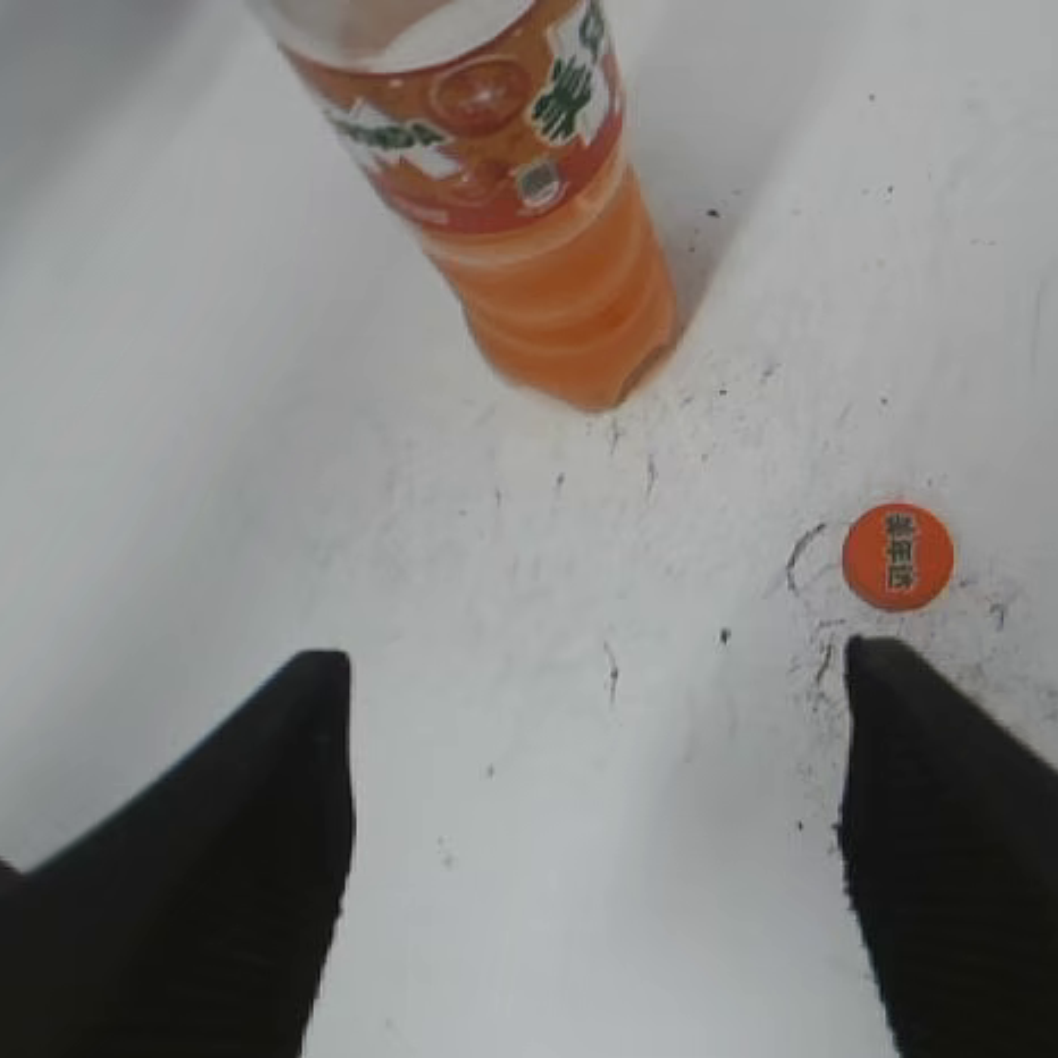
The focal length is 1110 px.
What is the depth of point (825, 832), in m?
0.301
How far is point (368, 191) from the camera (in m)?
0.380
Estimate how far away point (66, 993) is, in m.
0.064
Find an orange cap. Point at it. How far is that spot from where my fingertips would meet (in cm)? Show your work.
Where the fingertips would meet: at (598, 735), depth ~ 12.1 cm
Orange cap: at (900, 557), depth ~ 30.5 cm
Forward = object depth - fingertip depth = 30.5 - 12.1 = 18.4 cm
Right of the fingertips ~ 8.1 cm
Down from the fingertips ~ -1.0 cm
Total distance = sqrt(forward**2 + right**2 + down**2) = sqrt(18.4**2 + 8.1**2 + (-1.0)**2) = 20.1 cm
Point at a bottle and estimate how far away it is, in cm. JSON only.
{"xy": [475, 107], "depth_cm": 19.7}
